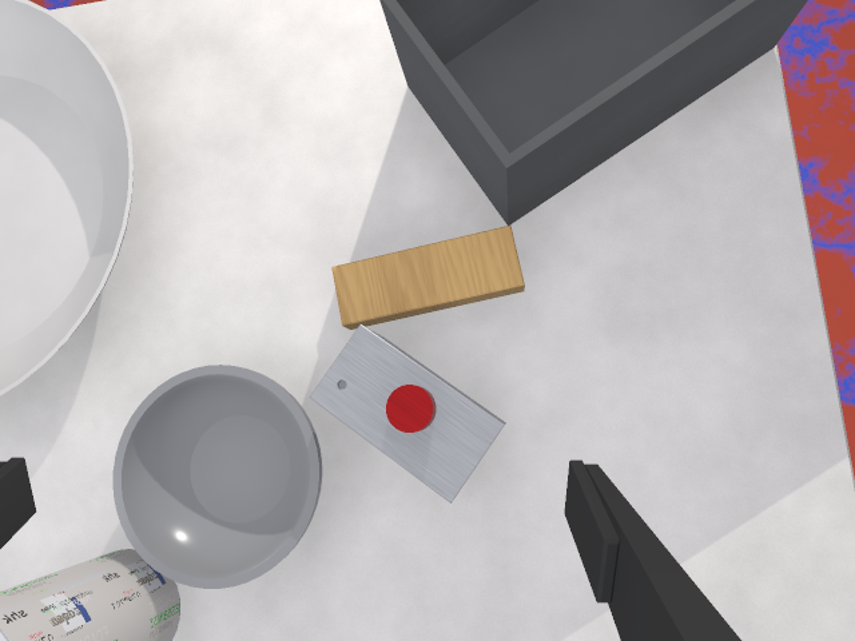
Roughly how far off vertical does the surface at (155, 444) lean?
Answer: 37°.
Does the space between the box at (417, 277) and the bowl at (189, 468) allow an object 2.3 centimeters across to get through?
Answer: Yes.
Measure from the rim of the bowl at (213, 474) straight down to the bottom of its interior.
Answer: 3.2 centimeters.
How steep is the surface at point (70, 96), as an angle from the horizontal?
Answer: 31°.
